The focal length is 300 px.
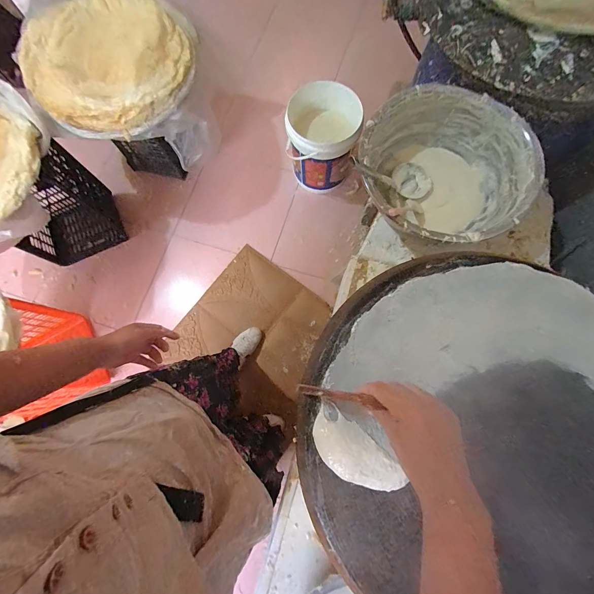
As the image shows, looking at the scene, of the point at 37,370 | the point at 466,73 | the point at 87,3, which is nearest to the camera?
the point at 37,370

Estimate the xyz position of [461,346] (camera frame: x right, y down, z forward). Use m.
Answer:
(0.243, 0.072, 0.442)

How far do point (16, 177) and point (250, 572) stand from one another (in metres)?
1.256

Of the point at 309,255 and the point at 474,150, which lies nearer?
the point at 474,150

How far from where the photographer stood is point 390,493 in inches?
15.71

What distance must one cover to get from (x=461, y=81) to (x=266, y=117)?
102.2 centimetres

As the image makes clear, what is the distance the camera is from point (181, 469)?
0.409 metres

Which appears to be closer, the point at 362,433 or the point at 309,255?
the point at 362,433

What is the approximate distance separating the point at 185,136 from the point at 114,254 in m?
0.648

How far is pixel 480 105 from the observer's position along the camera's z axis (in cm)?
75.6

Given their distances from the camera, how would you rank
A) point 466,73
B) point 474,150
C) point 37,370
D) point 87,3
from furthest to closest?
point 87,3
point 474,150
point 466,73
point 37,370

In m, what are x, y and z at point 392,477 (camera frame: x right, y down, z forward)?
(0.126, 0.237, 0.393)

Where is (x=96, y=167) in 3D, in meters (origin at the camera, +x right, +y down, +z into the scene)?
(-0.930, -0.604, 1.394)

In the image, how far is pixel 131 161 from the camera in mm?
1391

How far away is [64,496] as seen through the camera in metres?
0.208

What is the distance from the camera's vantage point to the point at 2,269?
4.468 feet

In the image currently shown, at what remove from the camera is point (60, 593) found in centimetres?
16.0

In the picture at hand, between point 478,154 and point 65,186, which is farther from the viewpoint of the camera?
point 65,186

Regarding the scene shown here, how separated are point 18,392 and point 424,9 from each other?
3.684 feet

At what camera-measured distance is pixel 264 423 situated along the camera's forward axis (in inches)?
47.49

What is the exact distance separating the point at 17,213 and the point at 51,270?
0.597 meters

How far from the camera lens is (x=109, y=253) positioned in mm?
1422

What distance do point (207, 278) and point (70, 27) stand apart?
965mm
